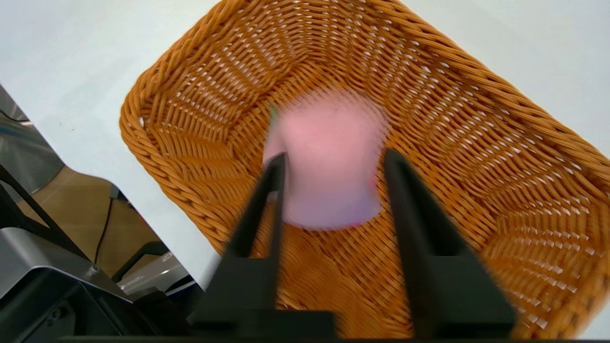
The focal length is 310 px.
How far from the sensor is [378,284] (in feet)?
0.850

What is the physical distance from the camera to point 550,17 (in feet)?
1.054

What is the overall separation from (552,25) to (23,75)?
1.988ft

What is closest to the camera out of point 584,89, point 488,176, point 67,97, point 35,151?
point 488,176

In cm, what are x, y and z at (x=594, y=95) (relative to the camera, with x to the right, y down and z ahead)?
(27.8, -7.3, 29.6)

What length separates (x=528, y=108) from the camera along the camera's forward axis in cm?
19.8

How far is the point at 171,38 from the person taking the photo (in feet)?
1.195

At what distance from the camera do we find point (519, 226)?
241 millimetres

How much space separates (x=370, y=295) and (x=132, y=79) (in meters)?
0.346

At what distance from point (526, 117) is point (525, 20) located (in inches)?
7.77

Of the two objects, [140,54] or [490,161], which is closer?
[490,161]

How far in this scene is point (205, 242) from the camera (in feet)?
0.973

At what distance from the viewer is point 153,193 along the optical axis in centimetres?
31.5

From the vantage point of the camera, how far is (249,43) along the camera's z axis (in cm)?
25.6

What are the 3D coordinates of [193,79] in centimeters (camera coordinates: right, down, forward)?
(-8.9, -7.3, 24.2)

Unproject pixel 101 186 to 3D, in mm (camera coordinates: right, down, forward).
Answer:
(-709, 52, 1063)

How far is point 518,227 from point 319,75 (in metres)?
0.219

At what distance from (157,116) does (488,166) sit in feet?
0.872

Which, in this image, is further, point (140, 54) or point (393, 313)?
point (140, 54)

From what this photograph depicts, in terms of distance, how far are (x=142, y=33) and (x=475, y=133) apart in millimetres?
383

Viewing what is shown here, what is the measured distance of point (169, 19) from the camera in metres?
0.372

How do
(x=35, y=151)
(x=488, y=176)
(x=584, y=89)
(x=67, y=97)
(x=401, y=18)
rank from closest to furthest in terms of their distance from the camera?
1. (x=401, y=18)
2. (x=488, y=176)
3. (x=584, y=89)
4. (x=67, y=97)
5. (x=35, y=151)

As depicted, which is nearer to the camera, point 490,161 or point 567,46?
point 490,161
